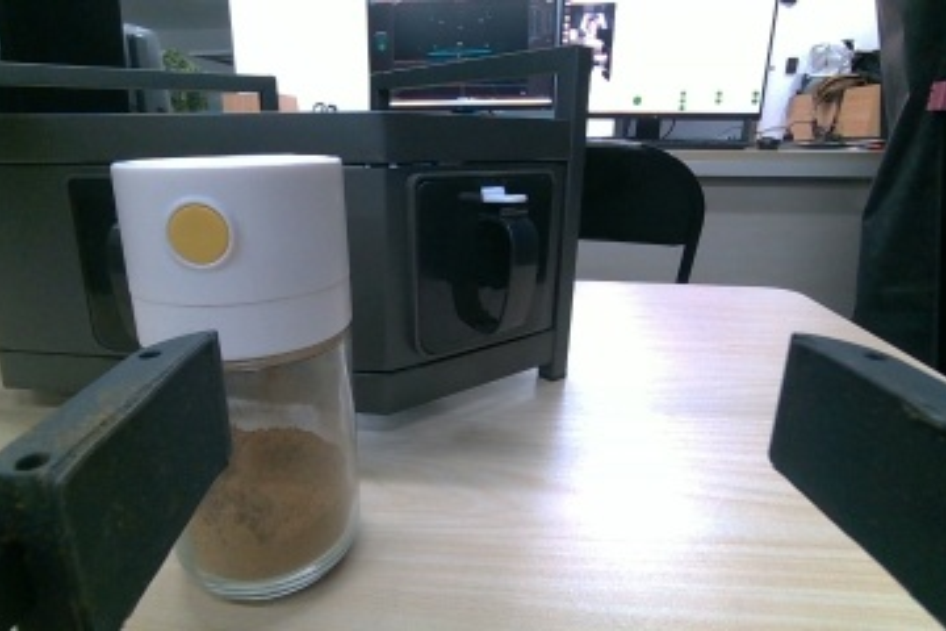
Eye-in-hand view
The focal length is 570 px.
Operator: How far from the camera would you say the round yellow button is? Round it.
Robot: 16 cm
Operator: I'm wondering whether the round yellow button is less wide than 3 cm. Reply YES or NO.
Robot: YES
